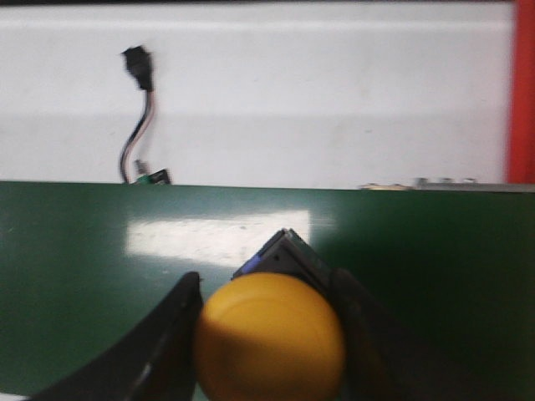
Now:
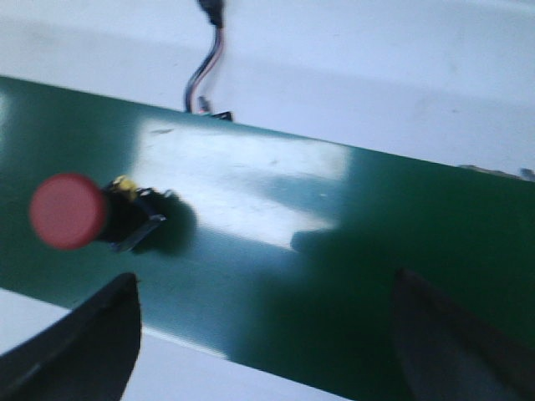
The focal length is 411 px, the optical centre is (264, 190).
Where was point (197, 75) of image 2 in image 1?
[129, 143]
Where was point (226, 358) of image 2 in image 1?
out of view
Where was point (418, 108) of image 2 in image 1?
[334, 134]
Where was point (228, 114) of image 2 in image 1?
[164, 171]
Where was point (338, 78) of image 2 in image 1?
[259, 119]
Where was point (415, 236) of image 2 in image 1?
[334, 258]
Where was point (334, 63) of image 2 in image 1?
[254, 107]
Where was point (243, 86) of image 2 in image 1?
[176, 142]
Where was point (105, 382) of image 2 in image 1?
on the gripper
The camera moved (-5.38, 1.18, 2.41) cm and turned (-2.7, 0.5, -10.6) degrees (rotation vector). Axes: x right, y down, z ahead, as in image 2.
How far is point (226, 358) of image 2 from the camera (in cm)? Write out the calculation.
In image 1: out of view, so can't triangulate
Depth by eye: about 25.1 cm
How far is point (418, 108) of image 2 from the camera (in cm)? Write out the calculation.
In image 1: (334, 134)
Lens distortion: small
Without the rotation = (334, 134) rotated by (2.7, -0.5, 10.6) degrees = (342, 128)
Disparity in x = 342 - 418 = -76 px
Pixels from centre = 342 - 264 = 78 px
Depth = (focal length * move right - pixels from centre * move ahead) / disparity = (411 * (-5.38) - 78 * 2.41) / (-76) = (-2211.18 - 187.98) / (-76) = -2399.16 / (-76) = 31.6 cm
